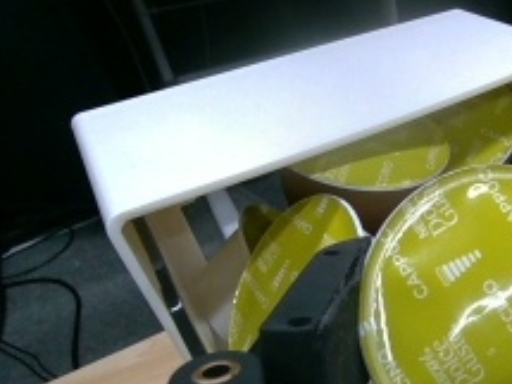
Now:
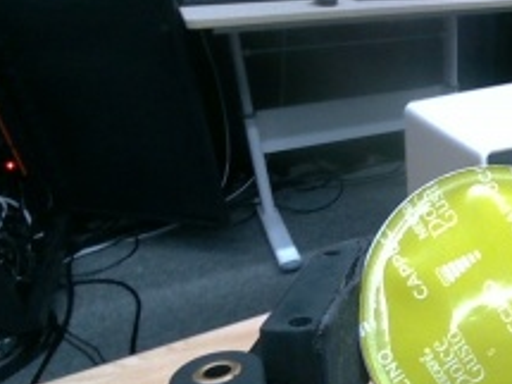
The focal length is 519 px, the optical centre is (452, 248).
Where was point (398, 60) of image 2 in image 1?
[331, 3]
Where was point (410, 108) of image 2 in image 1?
[73, 124]
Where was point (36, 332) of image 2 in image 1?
out of view
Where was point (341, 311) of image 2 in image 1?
on the gripper
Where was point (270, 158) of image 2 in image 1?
hidden
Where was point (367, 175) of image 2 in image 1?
hidden
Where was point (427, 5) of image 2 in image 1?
out of view
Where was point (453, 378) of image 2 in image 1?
moved
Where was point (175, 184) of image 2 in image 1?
hidden
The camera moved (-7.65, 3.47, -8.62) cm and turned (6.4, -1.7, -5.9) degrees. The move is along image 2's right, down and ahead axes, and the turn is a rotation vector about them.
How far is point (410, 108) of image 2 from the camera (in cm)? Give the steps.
Same point in image 1: (73, 124)
Lens distortion: small
Corrected for the turn = (73, 124) rotated by (-6.4, 1.7, 5.9) degrees = (116, 150)
Shift in x = 116 - 410 = -294 px
Pixels from centre = 116 - 452 = -336 px
Depth = (focal length × move right - pixels from centre × move ahead) / shift = (519 × (-7.65) - (-336) × (-8.62)) / (-294) = (-3970.35 - 2896.32) / (-294) = -6866.67 / (-294) = 23.4 cm
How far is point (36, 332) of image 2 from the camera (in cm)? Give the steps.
Same point in image 1: out of view, so can't triangulate
Depth by eye ≈ 130.6 cm
